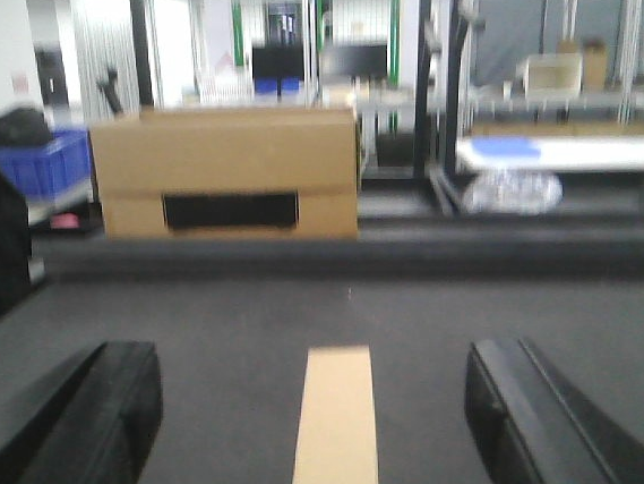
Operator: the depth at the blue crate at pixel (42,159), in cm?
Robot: 161.9 centimeters.
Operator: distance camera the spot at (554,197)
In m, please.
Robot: Estimated at 1.714 meters.
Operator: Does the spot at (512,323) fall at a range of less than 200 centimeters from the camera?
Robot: yes
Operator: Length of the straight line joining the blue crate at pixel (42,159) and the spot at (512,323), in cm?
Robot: It's about 138.4 centimeters.
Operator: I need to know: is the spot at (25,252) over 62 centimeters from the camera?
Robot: yes
